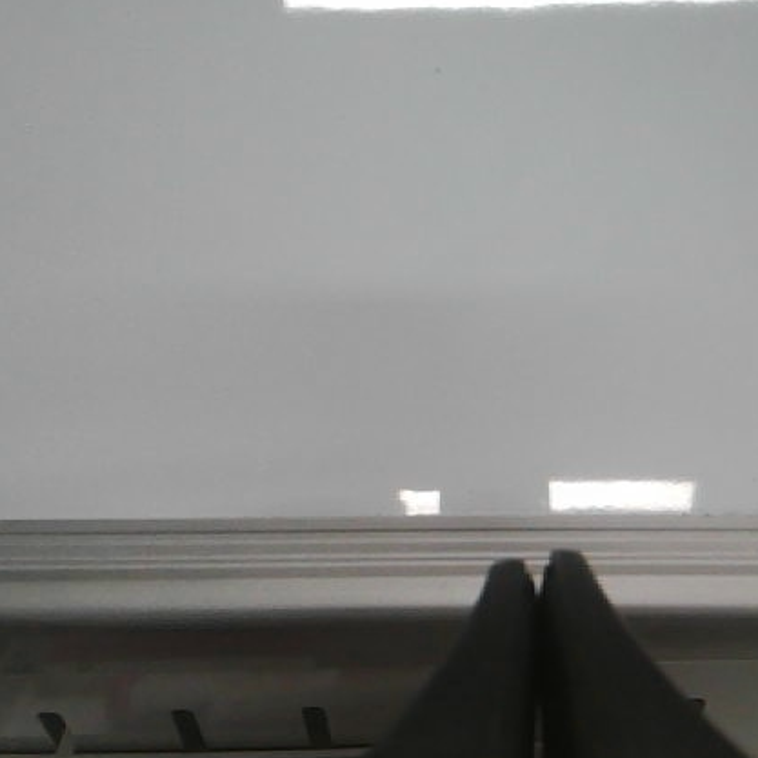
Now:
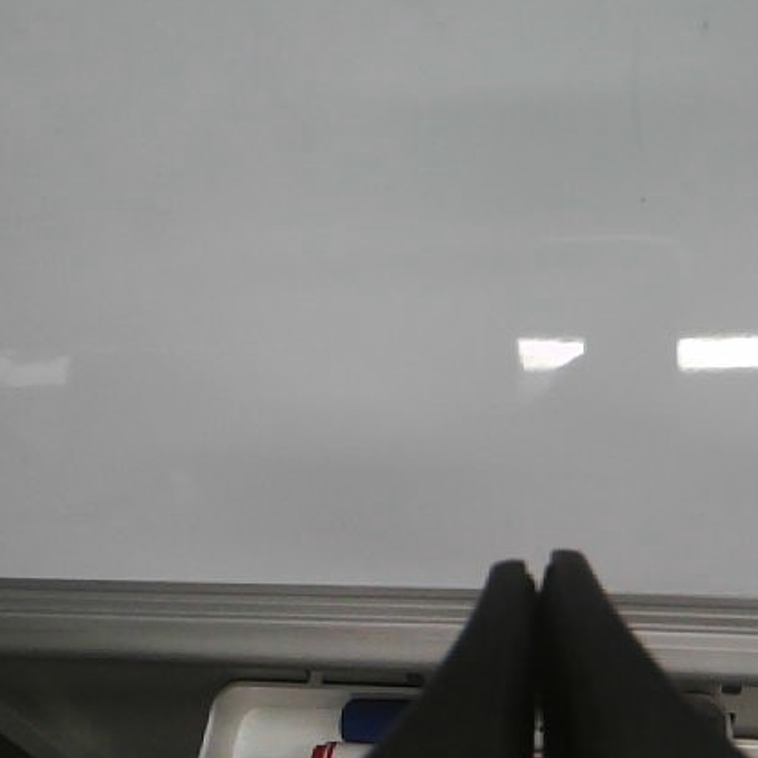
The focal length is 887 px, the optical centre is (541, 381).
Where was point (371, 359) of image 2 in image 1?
[124, 241]
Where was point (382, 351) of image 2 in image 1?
[138, 233]
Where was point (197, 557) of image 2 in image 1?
out of view
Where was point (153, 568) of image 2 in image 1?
out of view
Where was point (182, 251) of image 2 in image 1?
out of view
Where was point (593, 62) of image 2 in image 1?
out of view
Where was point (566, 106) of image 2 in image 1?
out of view
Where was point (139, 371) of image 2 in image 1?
out of view
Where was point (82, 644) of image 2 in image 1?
out of view
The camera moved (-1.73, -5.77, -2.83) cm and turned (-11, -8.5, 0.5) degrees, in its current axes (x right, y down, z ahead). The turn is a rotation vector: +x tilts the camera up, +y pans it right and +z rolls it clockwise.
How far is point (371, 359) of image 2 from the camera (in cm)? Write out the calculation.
Match in image 1: (124, 241)
Lens distortion: small
With the camera's turn undone = (124, 241) rotated by (11, 8.5, -0.5) degrees = (258, 75)
Parallax in y = 75 - 359 = -284 px
Pixels from centre = 75 - 381 = -306 px
Depth = (focal length · move down - pixels from centre · move ahead) / parallax = (887 · (-5.77) - (-306) · (-2.83)) / (-284) = (-5117.99 - 865.98) / (-284) = -5983.97 / (-284) = 21.1 cm
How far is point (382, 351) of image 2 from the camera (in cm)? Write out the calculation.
Match in image 1: (138, 233)
Lens distortion: small
With the camera's turn undone = (138, 233) rotated by (11, 8.5, -0.5) degrees = (270, 66)
Parallax in y = 66 - 351 = -285 px
Pixels from centre = 66 - 381 = -315 px
Depth = (focal length · move down - pixels from centre · move ahead) / parallax = (887 · (-5.77) - (-315) · (-2.83)) / (-285) = (-5117.99 - 891.45) / (-285) = -6009.44 / (-285) = 21.1 cm
